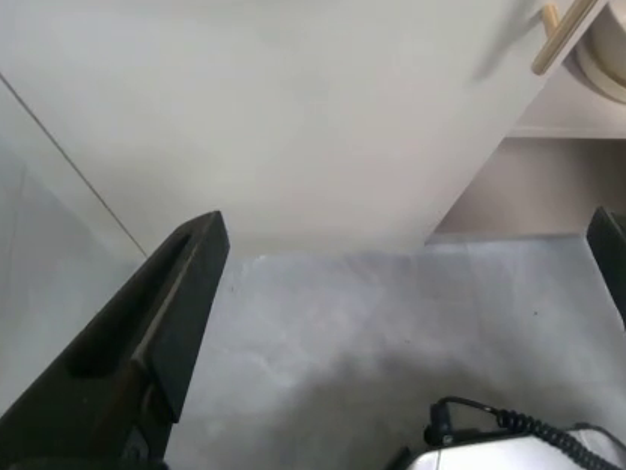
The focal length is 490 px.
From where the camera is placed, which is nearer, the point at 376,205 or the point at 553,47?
the point at 553,47

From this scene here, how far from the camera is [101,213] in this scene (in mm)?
540

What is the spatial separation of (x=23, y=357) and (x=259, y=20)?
1.202 feet

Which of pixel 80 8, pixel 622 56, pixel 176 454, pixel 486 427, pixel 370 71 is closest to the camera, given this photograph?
pixel 80 8

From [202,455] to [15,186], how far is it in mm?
483

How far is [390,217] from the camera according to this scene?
0.62 metres

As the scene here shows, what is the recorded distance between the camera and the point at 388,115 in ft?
1.34

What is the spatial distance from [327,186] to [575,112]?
0.28 m

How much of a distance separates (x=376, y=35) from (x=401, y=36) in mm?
17

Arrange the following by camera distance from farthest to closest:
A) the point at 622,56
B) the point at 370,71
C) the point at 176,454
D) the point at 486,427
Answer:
the point at 176,454
the point at 486,427
the point at 622,56
the point at 370,71

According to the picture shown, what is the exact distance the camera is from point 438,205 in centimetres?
59.8

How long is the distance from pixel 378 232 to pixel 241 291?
27.7 cm

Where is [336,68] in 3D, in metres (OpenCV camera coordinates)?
(0.017, -0.118, 0.351)

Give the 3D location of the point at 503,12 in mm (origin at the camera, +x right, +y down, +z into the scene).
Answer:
(123, -144, 307)

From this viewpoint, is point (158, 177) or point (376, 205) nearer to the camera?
point (158, 177)

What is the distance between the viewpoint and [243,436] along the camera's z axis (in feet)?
2.48

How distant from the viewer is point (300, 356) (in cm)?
79.9

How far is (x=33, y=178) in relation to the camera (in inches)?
18.66

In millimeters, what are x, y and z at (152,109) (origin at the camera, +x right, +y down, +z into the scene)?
(-117, -93, 382)

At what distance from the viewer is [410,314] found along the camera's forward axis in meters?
0.83

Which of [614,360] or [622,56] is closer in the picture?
[622,56]

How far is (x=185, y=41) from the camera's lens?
31.9 cm

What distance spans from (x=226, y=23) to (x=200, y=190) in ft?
0.74
